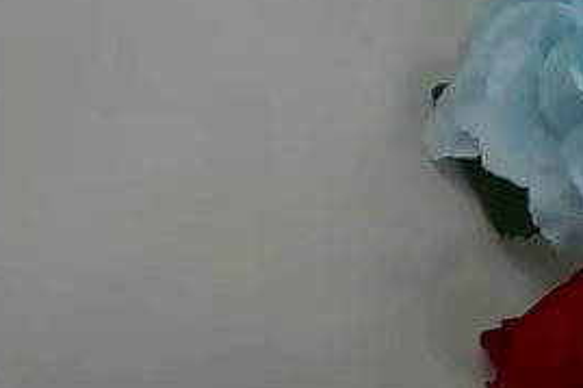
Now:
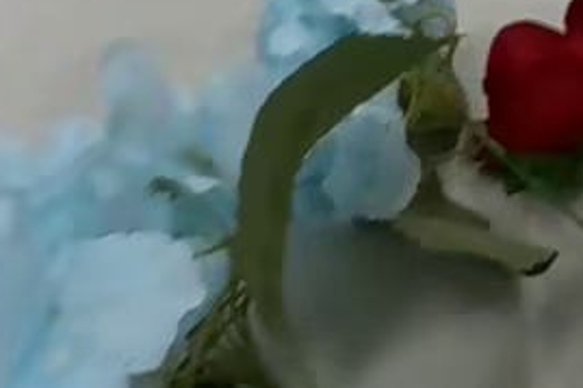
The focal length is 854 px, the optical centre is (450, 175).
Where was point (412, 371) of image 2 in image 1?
out of view
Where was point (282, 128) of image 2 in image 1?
out of view
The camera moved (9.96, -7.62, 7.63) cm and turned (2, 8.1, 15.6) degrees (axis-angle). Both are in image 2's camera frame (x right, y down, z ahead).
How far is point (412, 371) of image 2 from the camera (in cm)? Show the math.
Match in image 1: out of view, so can't triangulate
Depth by eye ~ 31.1 cm
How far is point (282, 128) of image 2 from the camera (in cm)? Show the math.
Match in image 1: out of view, so can't triangulate
Depth by eye ~ 22.8 cm
